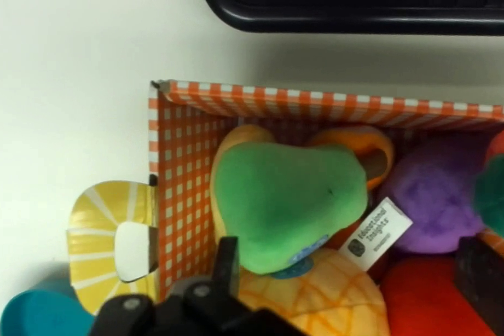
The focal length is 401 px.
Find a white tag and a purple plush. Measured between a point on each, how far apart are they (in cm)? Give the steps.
White tag: pixel (375, 236), depth: about 23.7 cm
Purple plush: pixel (432, 191), depth: about 22.0 cm
Difference across the image: about 3.8 cm
Depth difference = 23.7 - 22.0 = 1.7 cm
Straight-line distance = sqrt(difference across the image^2 + depth difference^2) = sqrt(3.8^2 + 1.7^2) = 4.2 cm
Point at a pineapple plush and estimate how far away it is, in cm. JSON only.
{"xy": [326, 304], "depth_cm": 19.5}
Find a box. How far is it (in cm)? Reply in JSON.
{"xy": [186, 181], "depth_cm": 23.9}
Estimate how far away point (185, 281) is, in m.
0.26
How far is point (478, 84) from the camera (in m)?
0.27
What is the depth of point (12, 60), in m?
0.31
